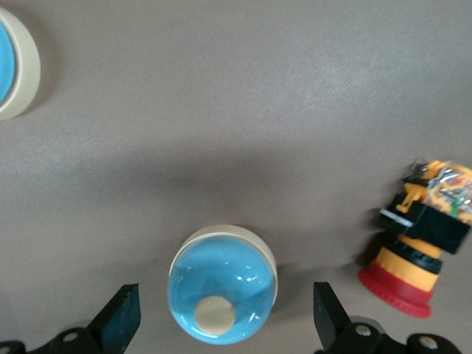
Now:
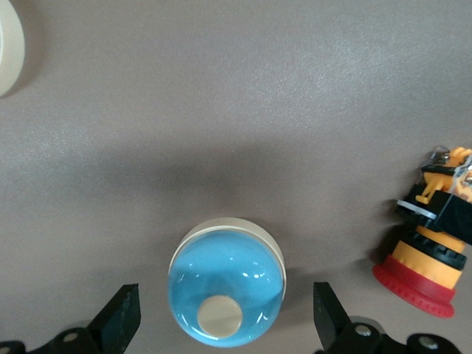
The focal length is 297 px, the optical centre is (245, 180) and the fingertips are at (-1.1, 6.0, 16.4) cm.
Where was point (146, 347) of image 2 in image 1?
[148, 345]
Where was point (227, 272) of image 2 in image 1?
[222, 275]
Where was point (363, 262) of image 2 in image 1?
[349, 267]
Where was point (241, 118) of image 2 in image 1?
[235, 134]
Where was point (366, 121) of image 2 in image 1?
[351, 135]
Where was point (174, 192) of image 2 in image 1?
[174, 201]
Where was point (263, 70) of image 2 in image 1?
[255, 90]
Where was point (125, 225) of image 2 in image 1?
[129, 231]
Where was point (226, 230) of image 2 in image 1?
[222, 236]
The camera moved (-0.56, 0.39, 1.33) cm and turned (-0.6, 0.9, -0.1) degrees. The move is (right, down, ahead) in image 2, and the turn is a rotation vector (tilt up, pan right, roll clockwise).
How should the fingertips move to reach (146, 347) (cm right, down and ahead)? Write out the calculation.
Match in image 1: (148, 345)
Lens distortion: small
Corrected for the turn = (148, 345) rotated by (0.6, -0.9, 0.1) degrees = (143, 342)
Disparity in y = 342 − 347 = -5 px, too small to triangulate
Depth ≈ 17.8 cm
Right of the camera = (x − centre x) × depth ÷ focal length = (146 − 245) × 17.8 ÷ 297 = -5.9 cm
Down from the camera = (y − centre y) × depth ÷ focal length = (347 − 180) × 17.8 ÷ 297 = 10.0 cm
Offset = (right, down, depth) − fingertips = (-5.9, 10.0, 17.8) − (-1.1, 6.0, 16.4) = (-4.8, 4.0, 1.4) cm
Is that point where the fingertips would close? no
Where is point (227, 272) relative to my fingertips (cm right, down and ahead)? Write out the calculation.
Match in image 1: (222, 275)
Lens distortion: small, but the parallax is too slight for a reliable depth
Depth ≈ 12.8 cm
Right of the camera = (x − centre x) × depth ÷ focal length = (227 − 245) × 12.8 ÷ 297 = -0.8 cm
Down from the camera = (y − centre y) × depth ÷ focal length = (272 − 180) × 12.8 ÷ 297 = 4.0 cm
Offset = (right, down, depth) − fingertips = (-0.8, 4.0, 12.8) − (-1.1, 6.0, 16.4) = (0.3, -2.0, -3.6) cm
Is that point where the fingertips would close? no
